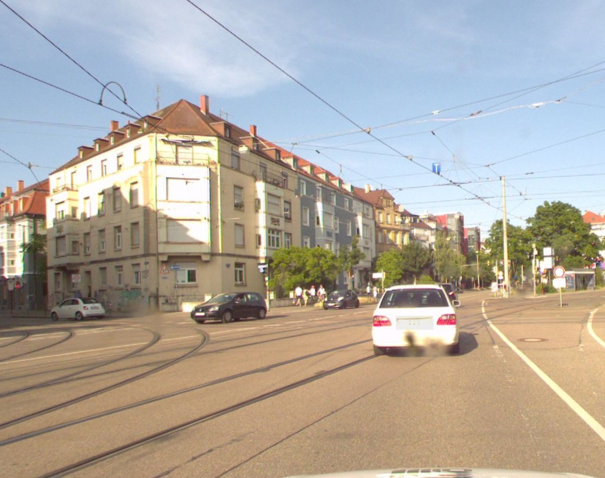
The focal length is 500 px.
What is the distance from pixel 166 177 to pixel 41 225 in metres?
27.4

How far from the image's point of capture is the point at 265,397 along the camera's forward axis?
22.6 ft

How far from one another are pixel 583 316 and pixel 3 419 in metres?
18.0

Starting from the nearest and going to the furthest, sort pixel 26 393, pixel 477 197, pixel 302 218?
pixel 26 393, pixel 477 197, pixel 302 218

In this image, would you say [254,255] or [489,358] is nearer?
[489,358]

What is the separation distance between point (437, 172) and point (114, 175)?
3795 centimetres

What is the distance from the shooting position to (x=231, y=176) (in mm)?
46840

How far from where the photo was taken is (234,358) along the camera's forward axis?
11.3m

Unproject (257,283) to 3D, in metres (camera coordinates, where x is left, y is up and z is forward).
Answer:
(3.74, -4.17, 49.12)

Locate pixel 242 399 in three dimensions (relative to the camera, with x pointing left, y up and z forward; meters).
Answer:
(0.74, -2.13, 6.98)

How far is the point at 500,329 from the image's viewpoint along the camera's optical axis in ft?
46.5

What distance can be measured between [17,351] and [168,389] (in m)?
9.61

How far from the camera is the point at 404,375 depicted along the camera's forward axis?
790cm

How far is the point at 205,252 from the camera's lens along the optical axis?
4373 centimetres

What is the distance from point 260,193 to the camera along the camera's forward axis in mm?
49647

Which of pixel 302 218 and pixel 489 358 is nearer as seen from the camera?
pixel 489 358

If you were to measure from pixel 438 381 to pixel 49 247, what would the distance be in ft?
196

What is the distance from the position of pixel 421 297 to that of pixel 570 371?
2.96 m

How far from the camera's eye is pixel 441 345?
28.8ft

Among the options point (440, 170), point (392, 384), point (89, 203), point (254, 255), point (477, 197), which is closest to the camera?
point (392, 384)

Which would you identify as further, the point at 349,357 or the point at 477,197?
the point at 477,197

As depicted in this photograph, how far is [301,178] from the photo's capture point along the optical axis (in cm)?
5871

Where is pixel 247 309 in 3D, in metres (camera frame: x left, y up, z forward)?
(2.42, -3.43, 25.82)
